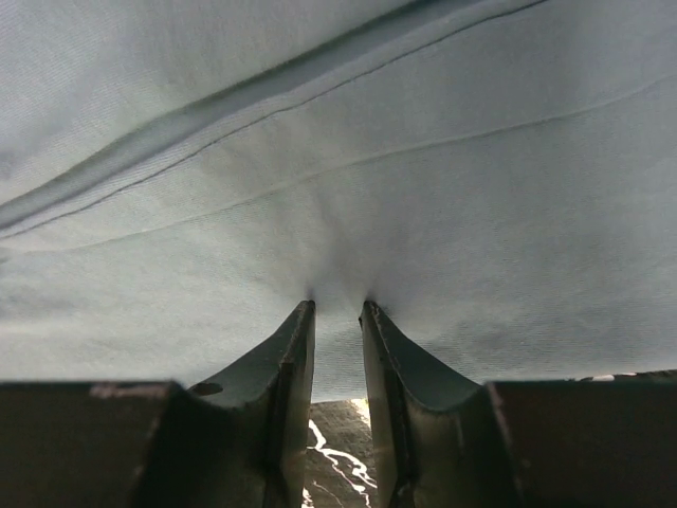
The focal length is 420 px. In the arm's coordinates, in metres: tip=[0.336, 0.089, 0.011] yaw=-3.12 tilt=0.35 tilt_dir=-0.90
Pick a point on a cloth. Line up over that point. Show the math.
Cloth: at (457, 163)
Spot straight below the gripper: (340, 305)
Offset right in the picture ≈ 0.034 m
Offset up in the picture ≈ 0.057 m
Picture right, in the arm's axes = (cos(yaw), sin(yaw)) = (cos(-3.12), sin(-3.12)) = (-1.000, -0.022)
Picture up, in the arm's axes = (-sin(yaw), cos(yaw)) = (0.022, -1.000)
Move = offset right * picture right + offset up * picture up = 0.034 * (-1.000, -0.022) + 0.057 * (0.022, -1.000) = (-0.033, -0.058) m
New position = tip + move = (0.336, 0.089) + (-0.033, -0.058) = (0.303, 0.031) m
Length of the move = sqrt((-0.033)^2 + (-0.058)^2) = 0.067 m
Lined up before the move (within 0.02 m)? 0.067 >= 0.02, so no
